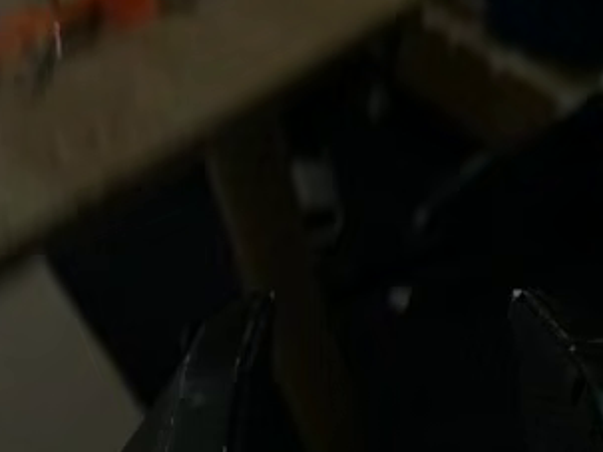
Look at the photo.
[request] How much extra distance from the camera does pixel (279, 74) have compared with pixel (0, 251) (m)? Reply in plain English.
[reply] Depth-wise, pixel (279, 74) exceeds pixel (0, 251) by 0.062 m.
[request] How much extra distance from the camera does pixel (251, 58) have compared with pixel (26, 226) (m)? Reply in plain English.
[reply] Depth-wise, pixel (251, 58) exceeds pixel (26, 226) by 0.065 m.
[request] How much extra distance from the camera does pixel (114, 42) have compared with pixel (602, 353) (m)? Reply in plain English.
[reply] Depth-wise, pixel (114, 42) exceeds pixel (602, 353) by 0.155 m.
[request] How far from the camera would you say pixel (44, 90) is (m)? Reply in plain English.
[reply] Seen from the camera, pixel (44, 90) lies at a depth of 0.218 m.
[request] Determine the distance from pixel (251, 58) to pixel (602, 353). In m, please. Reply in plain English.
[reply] In the real scene, pixel (251, 58) and pixel (602, 353) are separated by 0.172 m, point to point.
